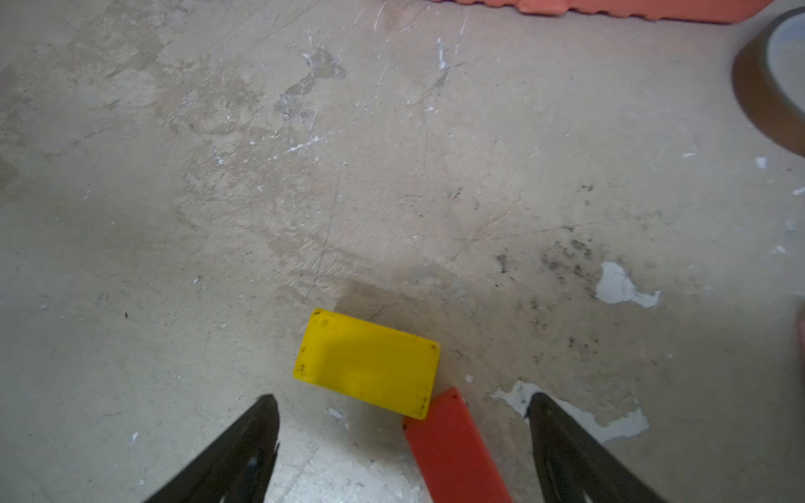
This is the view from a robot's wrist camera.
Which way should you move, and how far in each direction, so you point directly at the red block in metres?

right by 0.023, down by 0.038

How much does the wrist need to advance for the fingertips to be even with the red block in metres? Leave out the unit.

0.011

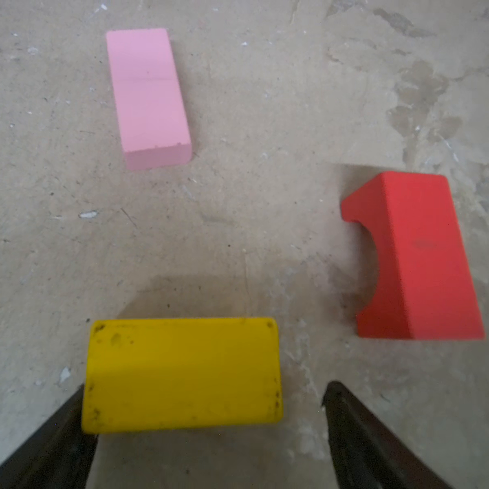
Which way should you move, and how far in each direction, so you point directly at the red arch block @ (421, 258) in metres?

right by 0.078, up by 0.038

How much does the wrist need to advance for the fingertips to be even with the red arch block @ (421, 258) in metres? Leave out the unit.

0.025

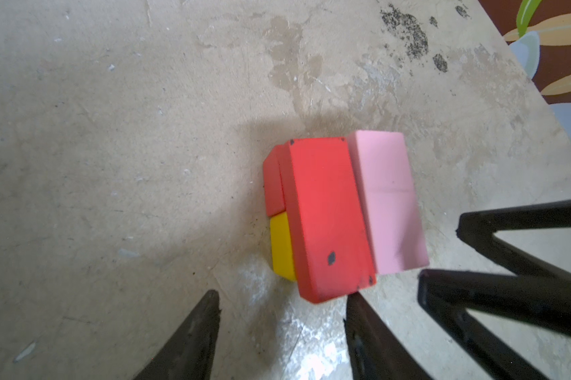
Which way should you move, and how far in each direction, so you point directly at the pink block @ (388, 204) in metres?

right by 0.048, up by 0.031

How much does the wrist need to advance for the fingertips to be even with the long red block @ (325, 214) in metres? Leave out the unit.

0.014

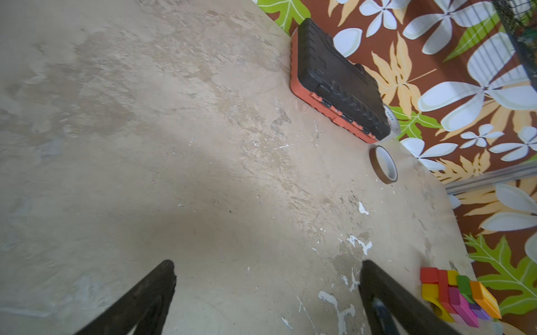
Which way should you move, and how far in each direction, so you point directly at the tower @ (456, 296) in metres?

right by 0.336, down by 0.255

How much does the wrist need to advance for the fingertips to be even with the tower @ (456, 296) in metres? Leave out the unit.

0.134

